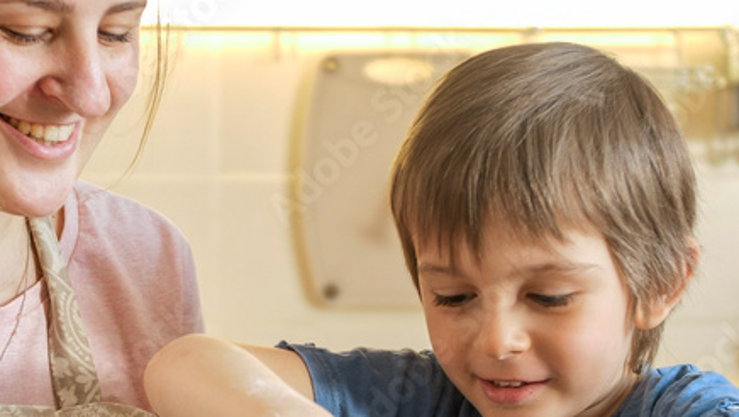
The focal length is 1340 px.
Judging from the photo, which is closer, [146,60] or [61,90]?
[61,90]

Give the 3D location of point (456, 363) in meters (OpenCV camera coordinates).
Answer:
(0.07, 0.13, 1.08)

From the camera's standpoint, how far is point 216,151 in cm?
262

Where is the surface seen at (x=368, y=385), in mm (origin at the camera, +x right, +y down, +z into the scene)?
(-1, 159, 1200)

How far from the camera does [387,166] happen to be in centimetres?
256

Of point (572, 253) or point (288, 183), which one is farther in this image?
point (288, 183)

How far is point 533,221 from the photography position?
104 centimetres

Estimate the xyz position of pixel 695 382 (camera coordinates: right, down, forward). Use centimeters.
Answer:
(26, 14, 108)

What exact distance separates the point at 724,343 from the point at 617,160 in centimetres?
163

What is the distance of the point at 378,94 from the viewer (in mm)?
2615

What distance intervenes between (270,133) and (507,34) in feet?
1.62

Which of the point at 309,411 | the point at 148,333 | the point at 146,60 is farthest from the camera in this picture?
the point at 146,60

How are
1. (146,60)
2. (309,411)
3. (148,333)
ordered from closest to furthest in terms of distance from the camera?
(309,411), (148,333), (146,60)

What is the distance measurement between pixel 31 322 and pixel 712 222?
1753mm

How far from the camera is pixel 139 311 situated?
124cm

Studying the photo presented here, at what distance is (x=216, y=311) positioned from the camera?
103 inches

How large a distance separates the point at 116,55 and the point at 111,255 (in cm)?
24

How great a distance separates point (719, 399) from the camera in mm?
1034

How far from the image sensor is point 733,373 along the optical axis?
8.61 ft

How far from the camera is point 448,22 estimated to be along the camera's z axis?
2.64 meters

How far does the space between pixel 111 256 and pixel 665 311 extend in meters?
0.51

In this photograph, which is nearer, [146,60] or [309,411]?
[309,411]

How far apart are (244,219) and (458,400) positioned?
57.2 inches
